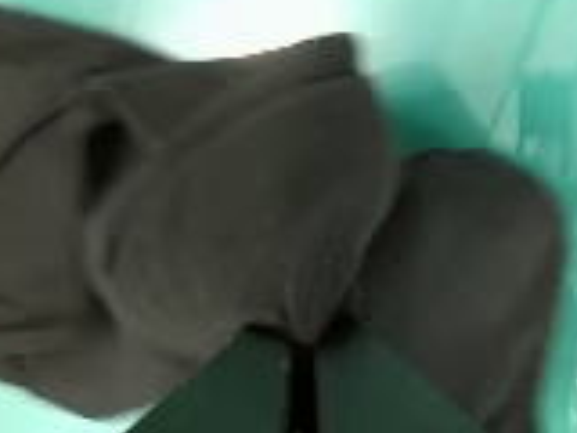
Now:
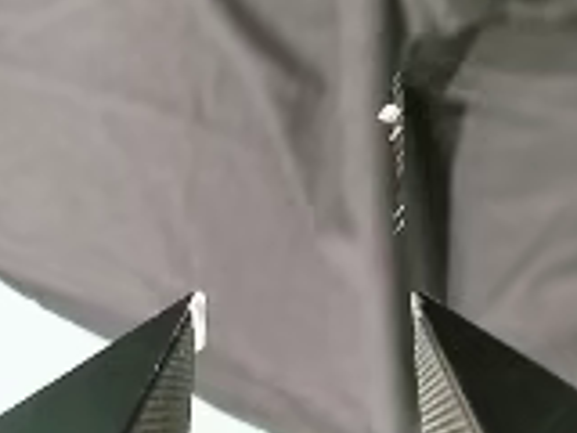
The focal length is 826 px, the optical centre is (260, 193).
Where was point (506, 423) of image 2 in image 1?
on the gripper
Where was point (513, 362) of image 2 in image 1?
on the gripper
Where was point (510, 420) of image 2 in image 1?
on the gripper
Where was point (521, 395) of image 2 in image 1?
on the gripper
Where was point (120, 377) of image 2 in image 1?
on the gripper
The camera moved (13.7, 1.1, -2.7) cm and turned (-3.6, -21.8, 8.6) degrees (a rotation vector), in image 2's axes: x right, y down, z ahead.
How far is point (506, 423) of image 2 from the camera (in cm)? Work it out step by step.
Match in image 1: it moves with the camera, so can't triangulate
Depth: about 10.9 cm
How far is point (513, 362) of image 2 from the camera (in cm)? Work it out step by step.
Match in image 1: it moves with the camera, so can't triangulate
Depth: about 12.8 cm
